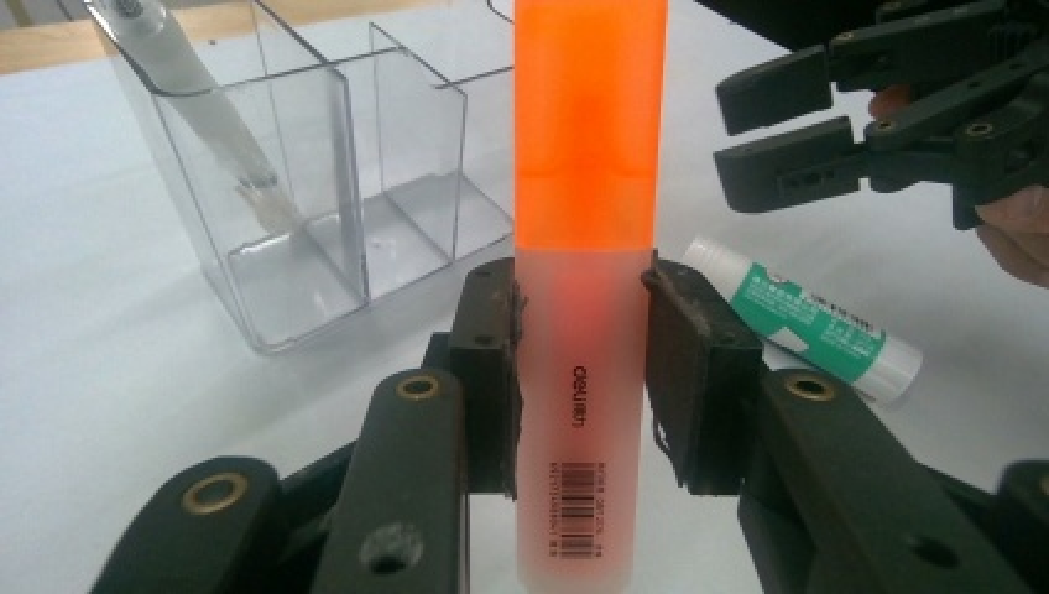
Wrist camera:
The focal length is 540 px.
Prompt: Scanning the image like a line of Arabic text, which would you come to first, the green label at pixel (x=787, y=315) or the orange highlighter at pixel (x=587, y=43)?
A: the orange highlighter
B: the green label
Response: B

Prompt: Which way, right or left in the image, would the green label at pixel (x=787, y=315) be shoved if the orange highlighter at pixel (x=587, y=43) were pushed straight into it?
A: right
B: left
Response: A

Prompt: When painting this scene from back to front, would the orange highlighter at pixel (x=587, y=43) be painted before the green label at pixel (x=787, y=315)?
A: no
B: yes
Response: A

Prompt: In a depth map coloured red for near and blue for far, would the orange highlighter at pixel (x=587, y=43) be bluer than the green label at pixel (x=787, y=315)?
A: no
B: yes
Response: A

